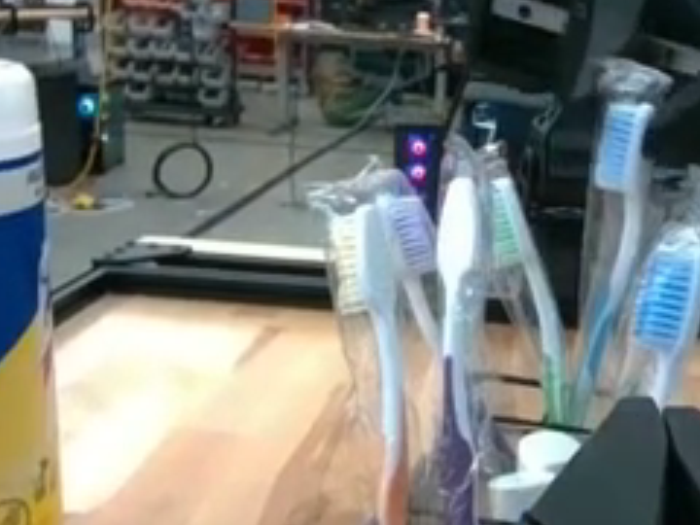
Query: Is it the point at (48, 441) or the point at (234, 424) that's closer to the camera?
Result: The point at (48, 441)
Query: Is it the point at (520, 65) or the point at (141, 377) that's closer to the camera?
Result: The point at (520, 65)
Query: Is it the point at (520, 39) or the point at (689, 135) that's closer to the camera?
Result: The point at (689, 135)
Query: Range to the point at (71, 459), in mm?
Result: About 546 mm
